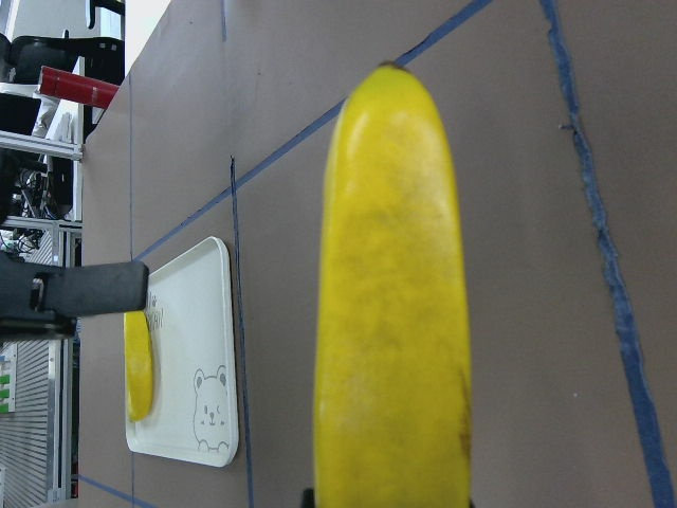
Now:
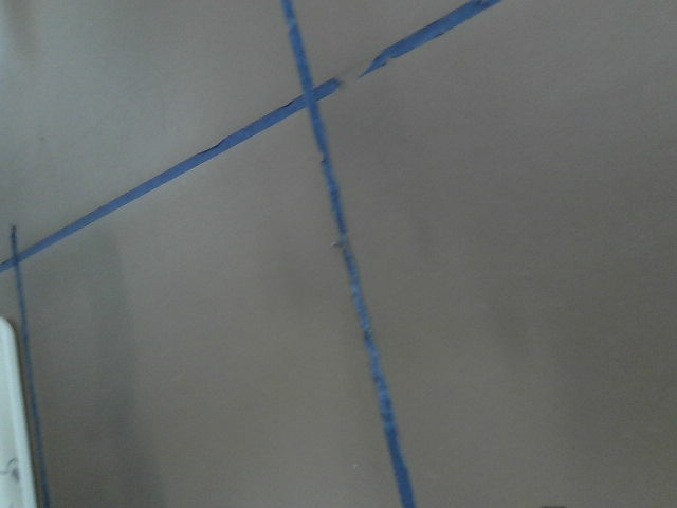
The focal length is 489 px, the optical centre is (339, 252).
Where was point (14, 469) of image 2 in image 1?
[222, 374]
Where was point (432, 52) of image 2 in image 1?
out of view
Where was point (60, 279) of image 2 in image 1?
[268, 201]
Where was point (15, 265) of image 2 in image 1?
[232, 192]
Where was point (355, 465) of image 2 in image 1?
[575, 393]
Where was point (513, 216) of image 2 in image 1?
out of view
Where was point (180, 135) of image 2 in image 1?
[386, 39]
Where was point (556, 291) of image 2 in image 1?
out of view
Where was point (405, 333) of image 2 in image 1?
[660, 228]
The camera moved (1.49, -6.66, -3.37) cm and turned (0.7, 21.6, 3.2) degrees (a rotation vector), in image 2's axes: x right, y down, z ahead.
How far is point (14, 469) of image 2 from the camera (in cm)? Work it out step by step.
Match in image 1: (222, 374)
Lens distortion: small
With the camera's turn undone = (222, 374) rotated by (-0.7, -21.6, -3.2) degrees = (4, 417)
Parallax in y = 417 - 469 = -52 px
Pixels from centre = 417 - 252 = 165 px
Depth = (focal length * move down - pixels from centre * move ahead) / parallax = (489 * (-6.66) - 165 * (-3.37)) / (-52) = (-3256.74 - (-556.05)) / (-52) = -2700.69 / (-52) = 51.9 cm
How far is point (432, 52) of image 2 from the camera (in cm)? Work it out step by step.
Match in image 1: out of view, so can't triangulate
Depth ~ 31.2 cm
